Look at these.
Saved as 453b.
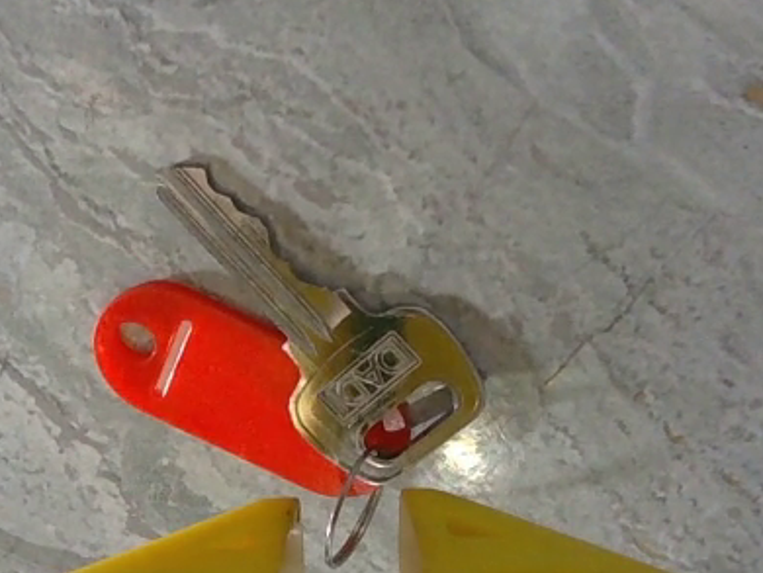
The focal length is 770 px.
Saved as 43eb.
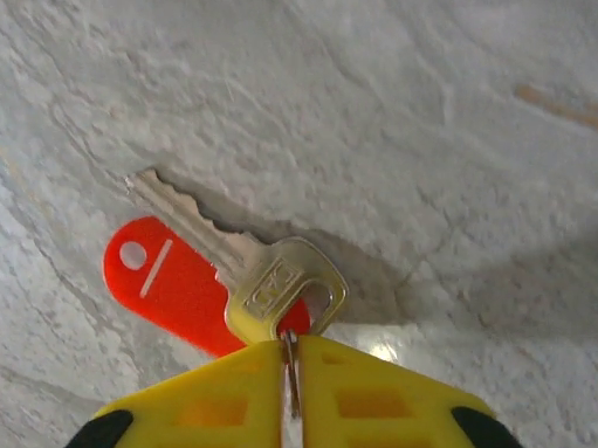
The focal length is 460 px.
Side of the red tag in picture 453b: left.
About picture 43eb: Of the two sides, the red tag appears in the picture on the left.
